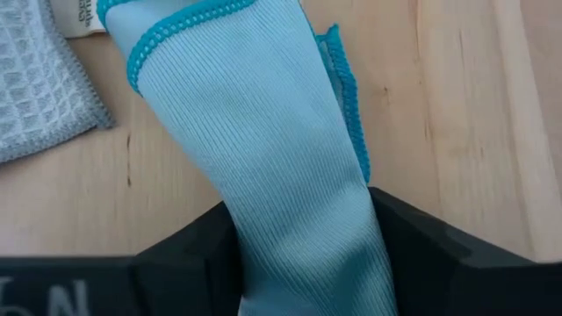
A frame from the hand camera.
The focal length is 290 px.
From where this photo was taken, how far away is the spot at x=196, y=107? Answer: Approximately 0.082 meters.
Check whether the distance from the camera to the spot at x=334, y=140 is below 0.2 meters. Answer: Yes.
I'm trying to figure out if the spot at x=353, y=44 or the spot at x=335, y=136 is closer to the camera. Which? Answer: The spot at x=335, y=136.
Depth of the spot at x=219, y=52 from the viewer? Answer: Approximately 0.084 meters.
What distance is there between the spot at x=92, y=161 and the spot at x=260, y=87? Answer: Approximately 0.074 meters.
What depth would a depth sensor at the camera report for the spot at x=260, y=87? Answer: Approximately 0.084 meters.
